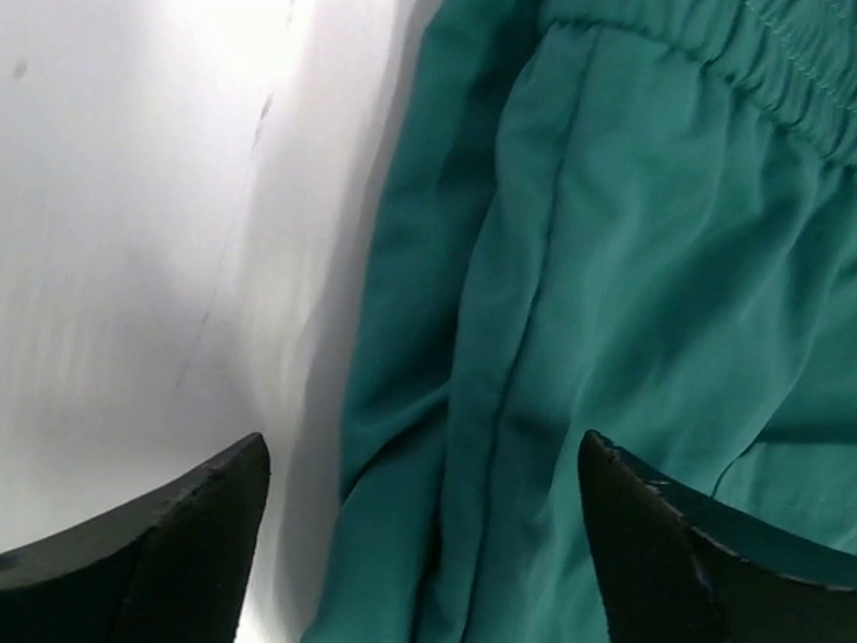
Q1. Report the depth value at the teal fabric near 658,231. A rough figure will do.
A1. 140 mm

Q2. Estimate depth: the doubled elastic waistband. A rough figure will do.
A2. 160 mm

Q3. What side-to-side motion aligns the claw with the teal fabric near 658,231? A rough figure will do.
A3. right by 51 mm

